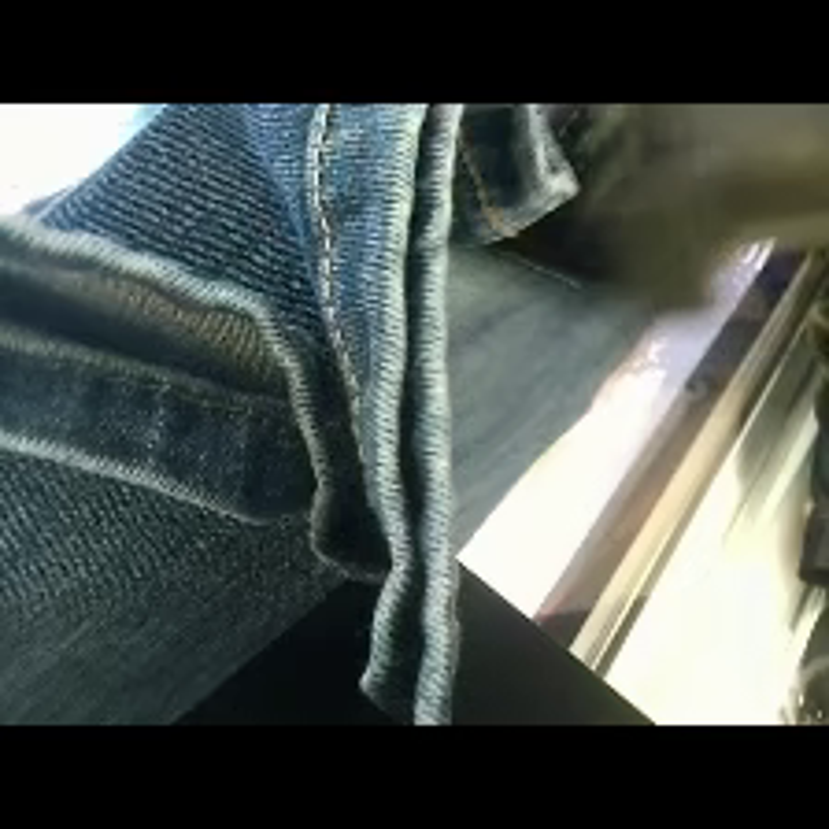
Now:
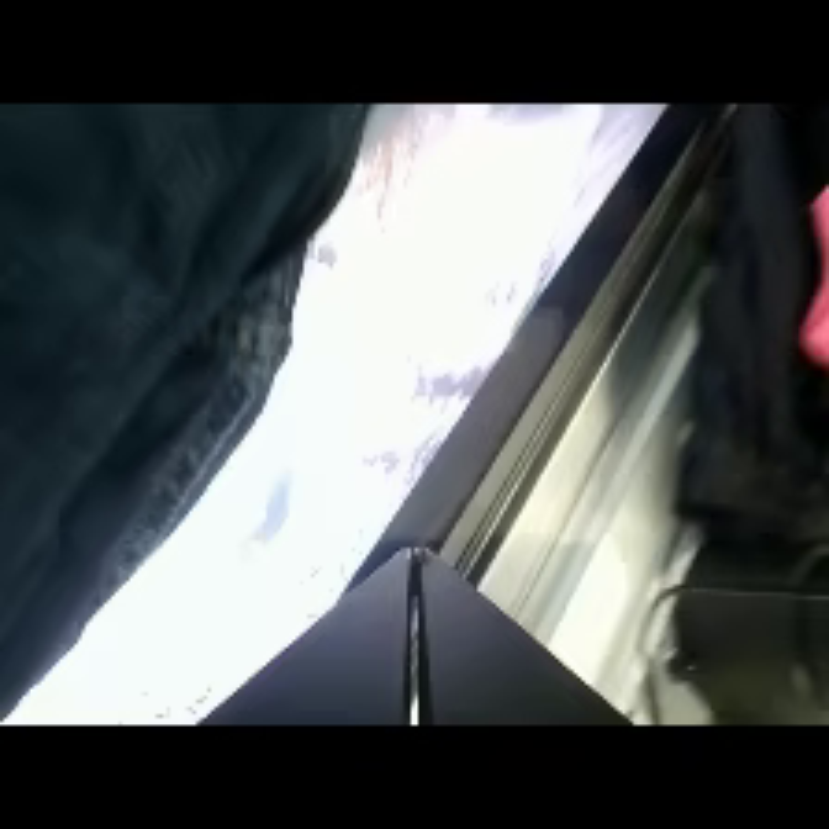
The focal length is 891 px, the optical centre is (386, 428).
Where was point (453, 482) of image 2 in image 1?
[610, 547]
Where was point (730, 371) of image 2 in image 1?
out of view
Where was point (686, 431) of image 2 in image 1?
[810, 505]
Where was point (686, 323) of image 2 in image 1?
[804, 417]
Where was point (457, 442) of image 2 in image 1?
[612, 514]
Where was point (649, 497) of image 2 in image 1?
[777, 563]
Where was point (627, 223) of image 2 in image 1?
[751, 329]
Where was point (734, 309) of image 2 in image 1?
out of view
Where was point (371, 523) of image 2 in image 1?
[547, 577]
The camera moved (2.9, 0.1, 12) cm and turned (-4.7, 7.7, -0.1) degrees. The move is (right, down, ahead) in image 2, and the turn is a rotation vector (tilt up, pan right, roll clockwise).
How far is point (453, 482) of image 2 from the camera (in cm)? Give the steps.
In image 1: (610, 547)
Lens distortion: small
Corrected for the turn = (610, 547) rotated by (4.7, -7.7, 0.1) degrees = (485, 471)
Shift in x = 485 - 453 = 32 px
Pixels from centre = 485 - 386 = 99 px
Depth = (focal length * move right - pixels from centre * move ahead) / shift = (891 * 2.9 - 99 * 12) / 32 = (2583.9 - 1188) / 32 = 1395.9 / 32 = 43.6 cm
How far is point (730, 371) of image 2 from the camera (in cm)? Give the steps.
In image 1: out of view, so can't triangulate
Depth: about 52.4 cm
